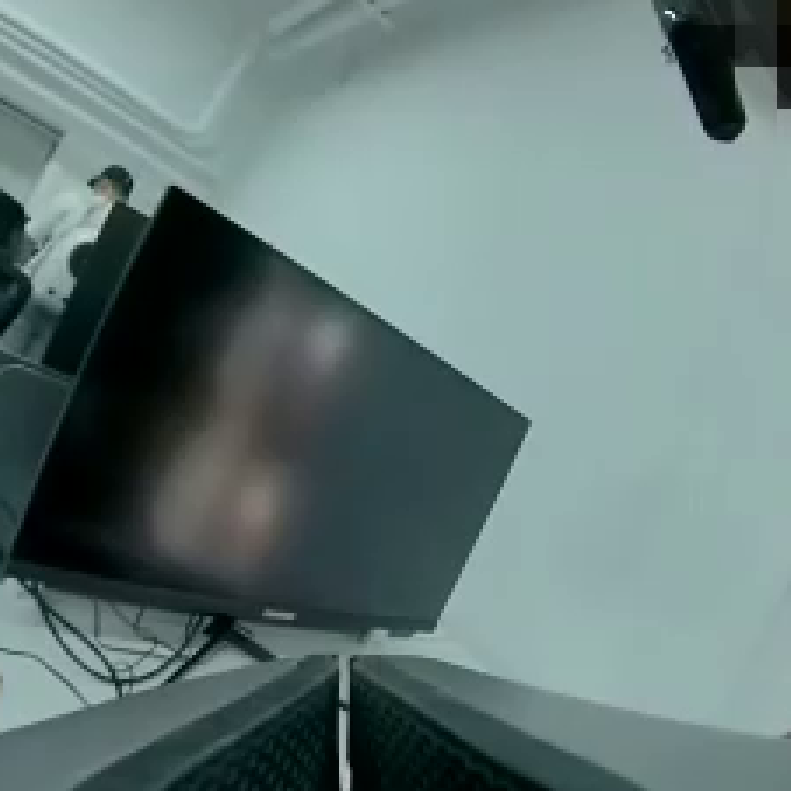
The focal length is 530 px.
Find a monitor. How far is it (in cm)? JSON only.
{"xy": [260, 456], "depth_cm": 52.1}
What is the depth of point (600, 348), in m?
1.128
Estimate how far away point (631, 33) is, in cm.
133.0
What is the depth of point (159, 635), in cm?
60.4
